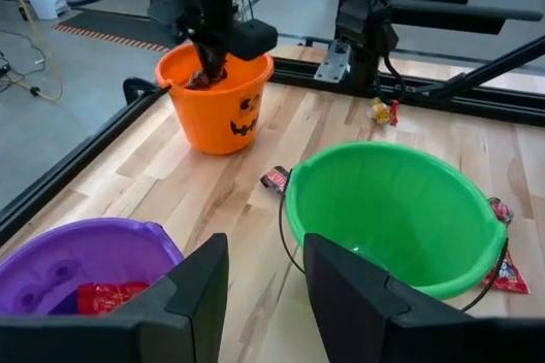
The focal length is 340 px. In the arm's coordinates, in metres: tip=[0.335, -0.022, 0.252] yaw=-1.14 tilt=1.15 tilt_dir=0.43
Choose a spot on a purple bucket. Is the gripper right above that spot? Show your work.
Purple bucket: at (58, 269)
Going straight down, the gripper lands: below the image
Error right in the image ≈ -0.170 m
Error up in the image ≈ 0.096 m
Image right, in the arm's axes = (cos(yaw), sin(yaw)) = (cos(-1.14), sin(-1.14)) = (0.418, -0.909)
Image up, in the arm's axes = (-sin(yaw), cos(yaw)) = (0.909, 0.418)
Move = error right · image right + error up · image up = -0.170 · (0.418, -0.909) + 0.096 · (0.909, 0.418) = (0.016, 0.195) m
Target = tip + move = (0.335, -0.022) + (0.016, 0.195) = (0.351, 0.173) m
Distance to move = √(0.016² + 0.195²) = 0.196 m
Lined up (within 0.02 m)? 0.196 ≥ 0.02, so no
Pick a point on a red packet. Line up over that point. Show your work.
Red packet: at (114, 297)
Going straight down, the gripper lands: below the image
Error right in the image ≈ -0.134 m
Error up in the image ≈ 0.094 m
Image right, in the arm's axes = (cos(yaw), sin(yaw)) = (cos(-1.14), sin(-1.14)) = (0.418, -0.909)
Image up, in the arm's axes = (-sin(yaw), cos(yaw)) = (0.909, 0.418)
Move = error right · image right + error up · image up = -0.134 · (0.418, -0.909) + 0.094 · (0.909, 0.418) = (0.029, 0.161) m
Target = tip + move = (0.335, -0.022) + (0.029, 0.161) = (0.364, 0.139) m
Distance to move = √(0.029² + 0.161²) = 0.164 m
Lined up before moving (within 0.02 m)? 0.164 ≥ 0.02, so no
